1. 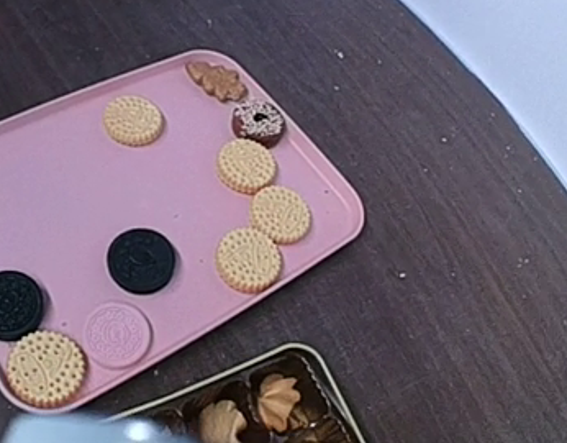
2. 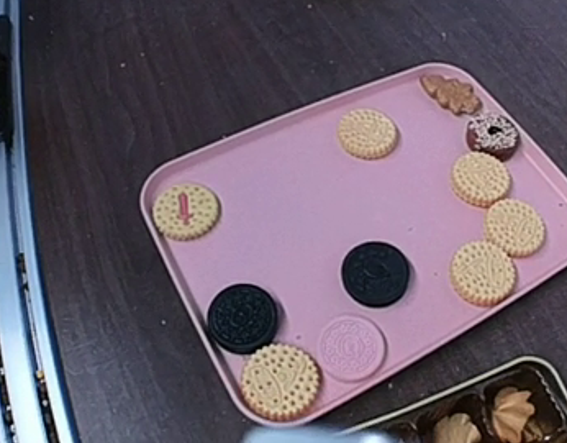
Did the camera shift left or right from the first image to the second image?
left
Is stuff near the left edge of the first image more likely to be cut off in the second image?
no
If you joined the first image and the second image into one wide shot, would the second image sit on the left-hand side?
yes
